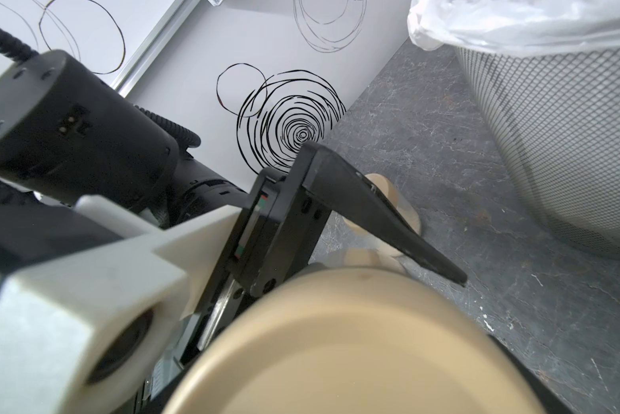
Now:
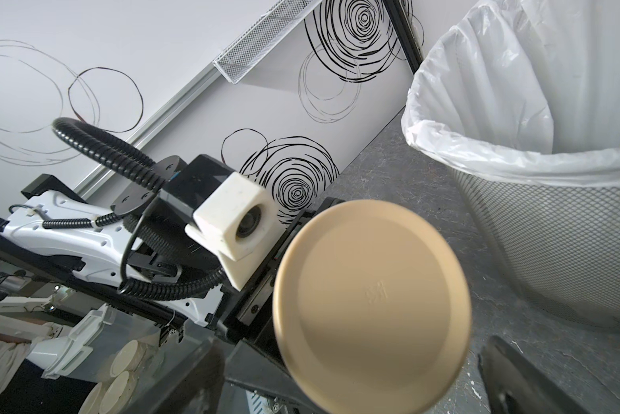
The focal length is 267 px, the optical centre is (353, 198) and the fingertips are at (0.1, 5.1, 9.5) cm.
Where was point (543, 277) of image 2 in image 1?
[576, 201]
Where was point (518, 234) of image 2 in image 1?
[552, 144]
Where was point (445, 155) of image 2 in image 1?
[459, 31]
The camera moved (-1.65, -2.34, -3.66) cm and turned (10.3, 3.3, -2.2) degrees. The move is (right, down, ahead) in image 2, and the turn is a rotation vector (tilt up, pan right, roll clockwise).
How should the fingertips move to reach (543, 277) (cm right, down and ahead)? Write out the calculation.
Match in image 1: (576, 201)
Lens distortion: small, but non-square pixels can throw off triangulation
Depth ~ 26.3 cm
Right of the camera ~ 18.8 cm
Down from the camera ~ 7.3 cm
From the fingertips = (right, down, depth) - fingertips = (18.8, 7.3, 26.3) - (0.1, 5.1, 9.5) = (18.7, 2.2, 16.8) cm
Would the fingertips close on that exact spot? no
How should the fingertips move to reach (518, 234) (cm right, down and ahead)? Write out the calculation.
Match in image 1: (552, 144)
Lens distortion: small, but non-square pixels can throw off triangulation
Depth ~ 22.7 cm
Right of the camera ~ 14.1 cm
Down from the camera ~ 2.8 cm
From the fingertips = (right, down, depth) - fingertips = (14.1, 2.8, 22.7) - (0.1, 5.1, 9.5) = (14.0, -2.3, 13.2) cm
Would the fingertips close on that exact spot? no
